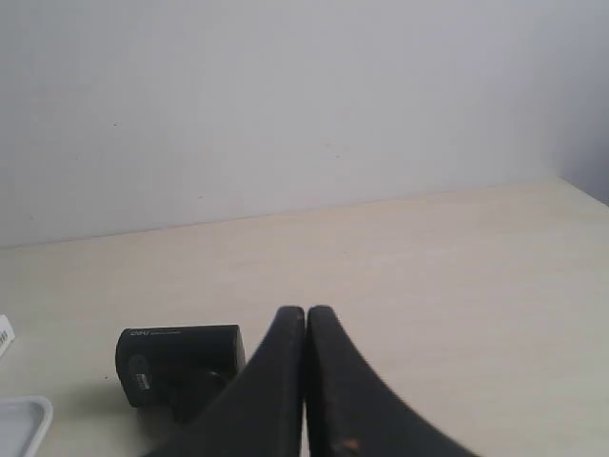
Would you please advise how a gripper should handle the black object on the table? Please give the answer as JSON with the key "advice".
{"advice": "Approach slowly, close the fingers gently around its sides, and check that the grip is steady before lifting, as its rounded shape may roll or slip."}
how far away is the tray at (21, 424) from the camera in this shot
Roughly 38.0 centimetres.
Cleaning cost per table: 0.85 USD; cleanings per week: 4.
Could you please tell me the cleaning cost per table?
The cleaning cost per table is 0.85 USD.
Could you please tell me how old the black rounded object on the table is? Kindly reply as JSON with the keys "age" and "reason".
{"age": null, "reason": "The photo doesn't show how old the object is, so I can't tell."}
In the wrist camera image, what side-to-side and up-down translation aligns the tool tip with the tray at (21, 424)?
Move the gripper 22.6 centimetres left and 22.1 centimetres down.
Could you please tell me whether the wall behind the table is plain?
Yes, it's plain.
